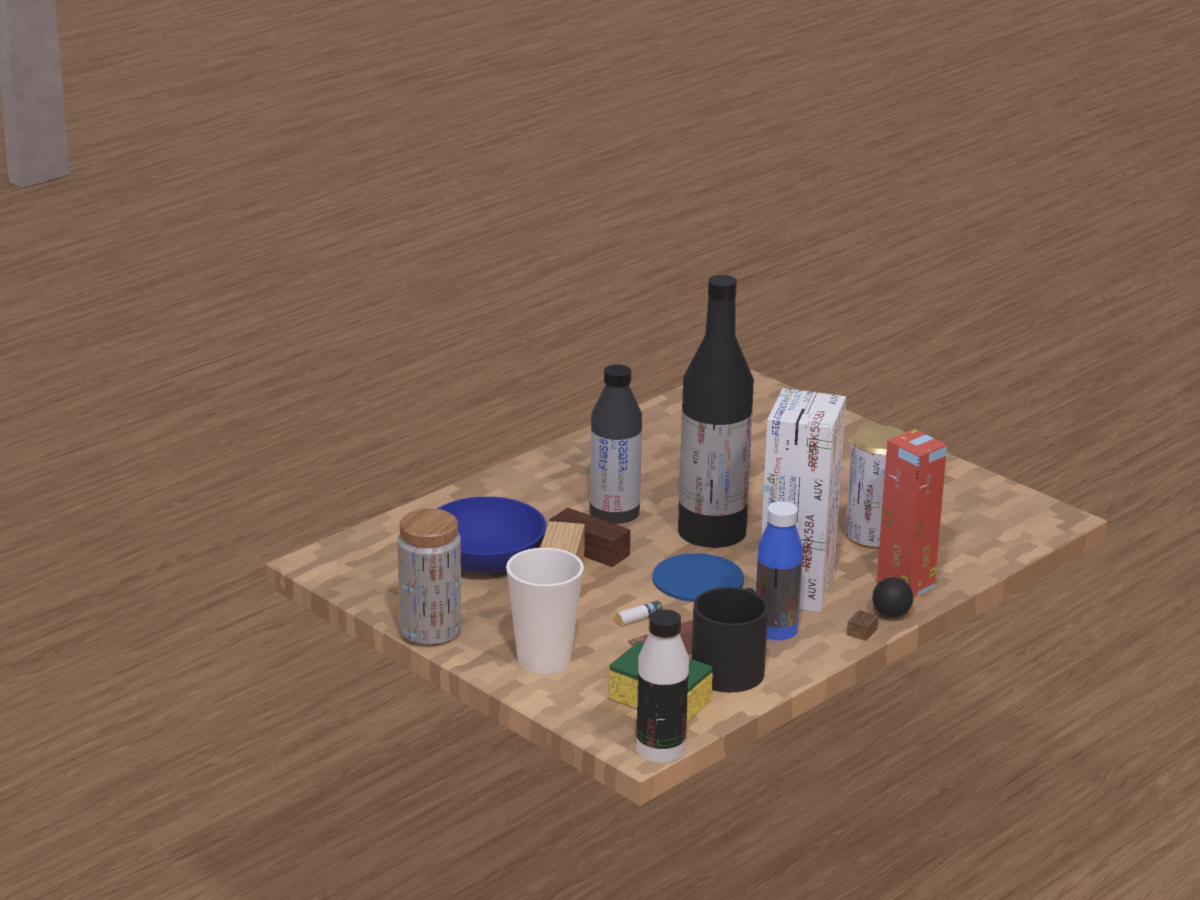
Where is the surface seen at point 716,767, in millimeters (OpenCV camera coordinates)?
(170, 463, 3759)

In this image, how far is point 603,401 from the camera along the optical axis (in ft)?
9.217

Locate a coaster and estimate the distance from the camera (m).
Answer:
(695, 575), 2.753 m

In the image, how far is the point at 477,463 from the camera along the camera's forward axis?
15.094 feet

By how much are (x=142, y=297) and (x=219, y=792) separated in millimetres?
1779

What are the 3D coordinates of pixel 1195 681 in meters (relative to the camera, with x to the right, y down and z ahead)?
(0.921, 0.358, 3.990)

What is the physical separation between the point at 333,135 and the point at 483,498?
3.394m

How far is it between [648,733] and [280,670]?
1634mm

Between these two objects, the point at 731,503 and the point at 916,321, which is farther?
the point at 916,321

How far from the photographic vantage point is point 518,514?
2.811 meters

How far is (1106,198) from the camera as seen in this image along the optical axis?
580.1 centimetres

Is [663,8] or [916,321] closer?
[916,321]

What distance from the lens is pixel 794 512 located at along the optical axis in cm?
259.4

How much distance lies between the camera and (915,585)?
272.0cm

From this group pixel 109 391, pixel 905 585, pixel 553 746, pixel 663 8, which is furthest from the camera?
pixel 663 8

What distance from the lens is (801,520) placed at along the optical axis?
2653 millimetres

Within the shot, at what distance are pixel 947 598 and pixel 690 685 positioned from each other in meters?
0.372

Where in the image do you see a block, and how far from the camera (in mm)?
[599, 537], 2768 mm

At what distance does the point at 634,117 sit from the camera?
6.225 meters
